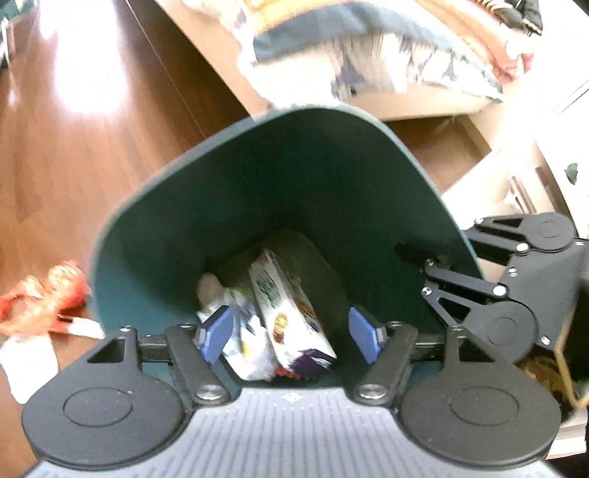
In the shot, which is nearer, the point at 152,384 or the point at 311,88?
the point at 152,384

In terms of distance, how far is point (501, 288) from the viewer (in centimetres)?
12.4

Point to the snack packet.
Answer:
(291,313)

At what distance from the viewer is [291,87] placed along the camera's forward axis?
28.3cm

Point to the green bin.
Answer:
(228, 206)

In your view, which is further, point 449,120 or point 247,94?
point 449,120

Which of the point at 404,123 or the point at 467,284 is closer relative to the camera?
the point at 467,284

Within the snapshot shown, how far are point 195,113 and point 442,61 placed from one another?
0.545 metres

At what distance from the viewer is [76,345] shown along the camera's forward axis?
300 millimetres

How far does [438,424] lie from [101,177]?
1.865ft

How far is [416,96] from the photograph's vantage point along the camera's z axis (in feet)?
1.667

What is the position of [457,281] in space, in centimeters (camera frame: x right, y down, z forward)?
(10.2, 2.2, 14.9)

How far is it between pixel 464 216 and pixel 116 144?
2.616ft

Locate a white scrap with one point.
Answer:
(30,360)

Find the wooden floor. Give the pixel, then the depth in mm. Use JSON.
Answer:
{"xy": [74, 166], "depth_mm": 397}

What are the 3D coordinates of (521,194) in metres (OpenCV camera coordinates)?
(0.373, -0.084, 0.329)

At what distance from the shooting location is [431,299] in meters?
0.156

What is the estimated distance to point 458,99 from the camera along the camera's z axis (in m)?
0.696

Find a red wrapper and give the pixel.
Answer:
(44, 298)

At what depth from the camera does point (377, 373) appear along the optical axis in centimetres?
6.5

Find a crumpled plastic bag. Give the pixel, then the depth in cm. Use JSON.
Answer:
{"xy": [243, 331], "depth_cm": 28.4}

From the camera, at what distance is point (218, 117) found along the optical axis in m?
0.584

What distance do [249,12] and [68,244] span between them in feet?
1.497
